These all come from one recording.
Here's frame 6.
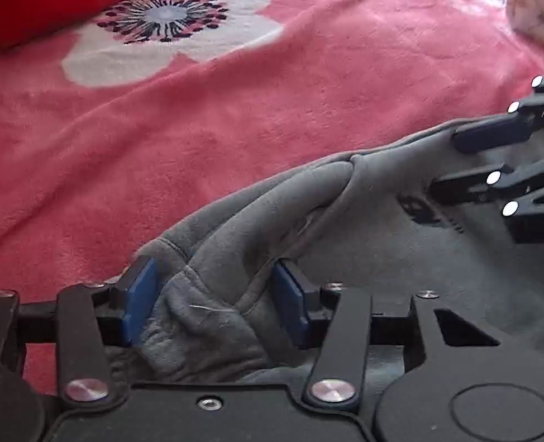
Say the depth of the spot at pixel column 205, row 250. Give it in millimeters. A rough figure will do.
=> approx. 142 mm
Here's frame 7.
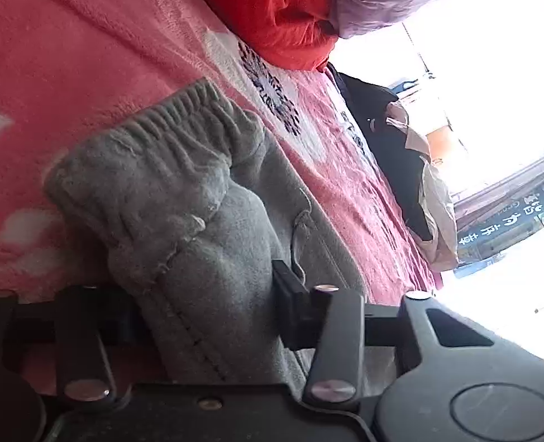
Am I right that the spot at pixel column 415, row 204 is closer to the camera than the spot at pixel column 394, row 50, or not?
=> yes
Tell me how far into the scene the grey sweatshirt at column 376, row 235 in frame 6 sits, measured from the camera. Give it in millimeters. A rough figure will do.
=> approx. 178 mm
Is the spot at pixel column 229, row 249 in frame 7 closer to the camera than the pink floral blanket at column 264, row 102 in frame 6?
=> yes
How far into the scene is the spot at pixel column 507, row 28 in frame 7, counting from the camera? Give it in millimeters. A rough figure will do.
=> approx. 2775 mm
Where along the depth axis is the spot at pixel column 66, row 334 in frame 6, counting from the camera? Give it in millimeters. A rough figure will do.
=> approx. 75 mm
